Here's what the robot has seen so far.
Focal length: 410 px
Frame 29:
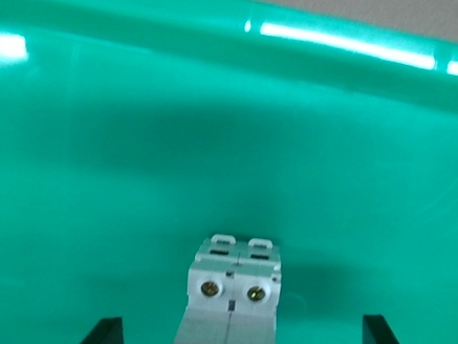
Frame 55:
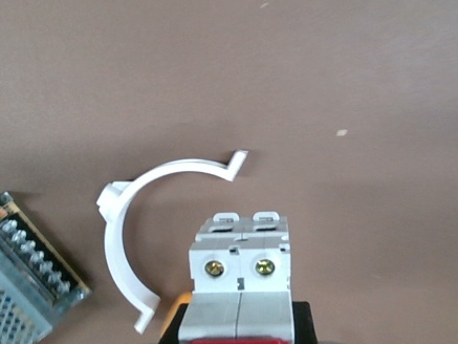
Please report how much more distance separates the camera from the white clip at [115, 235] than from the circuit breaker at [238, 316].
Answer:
The extra depth of the white clip at [115, 235] over the circuit breaker at [238, 316] is 17 centimeters.
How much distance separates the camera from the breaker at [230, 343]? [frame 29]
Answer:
The breaker at [230, 343] has a depth from the camera of 14 centimeters.
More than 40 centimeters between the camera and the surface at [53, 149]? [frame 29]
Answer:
no
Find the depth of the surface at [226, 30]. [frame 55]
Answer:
The camera is separated from the surface at [226, 30] by 28 centimeters.
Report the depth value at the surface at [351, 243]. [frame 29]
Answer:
The surface at [351, 243] has a depth from the camera of 19 centimeters.
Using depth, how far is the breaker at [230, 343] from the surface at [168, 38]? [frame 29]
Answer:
The actual distance between the breaker at [230, 343] and the surface at [168, 38] is close to 12 centimeters.
